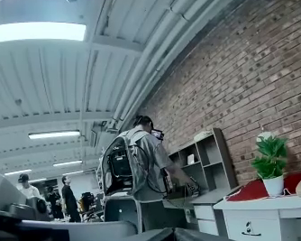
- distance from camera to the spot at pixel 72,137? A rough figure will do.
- Maybe 4.0m.
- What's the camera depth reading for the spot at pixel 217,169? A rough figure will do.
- Around 1.2m.
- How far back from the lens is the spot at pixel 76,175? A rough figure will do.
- I'd estimate 4.3m.
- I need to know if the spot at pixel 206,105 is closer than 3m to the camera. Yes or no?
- Yes.
